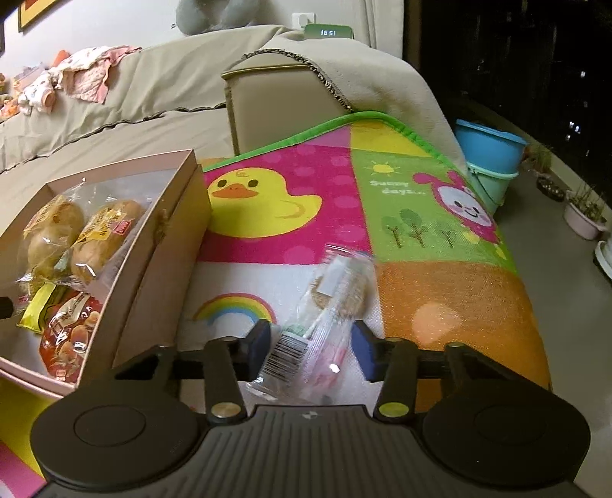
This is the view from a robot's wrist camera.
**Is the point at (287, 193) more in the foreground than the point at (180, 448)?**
Nope.

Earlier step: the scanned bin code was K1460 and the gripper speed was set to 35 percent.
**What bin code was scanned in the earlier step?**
Bin code K1460

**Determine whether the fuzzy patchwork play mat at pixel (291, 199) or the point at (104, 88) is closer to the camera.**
The fuzzy patchwork play mat at pixel (291, 199).

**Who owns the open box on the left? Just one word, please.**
Unknown

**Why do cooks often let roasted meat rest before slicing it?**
To help keep it juicy

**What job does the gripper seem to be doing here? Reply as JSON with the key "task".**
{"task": "picking up a packet, perhaps to put it in the box"}

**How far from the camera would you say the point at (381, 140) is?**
0.329 metres.

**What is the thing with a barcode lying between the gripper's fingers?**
A clear plastic packet

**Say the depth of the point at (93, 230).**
0.160 metres.

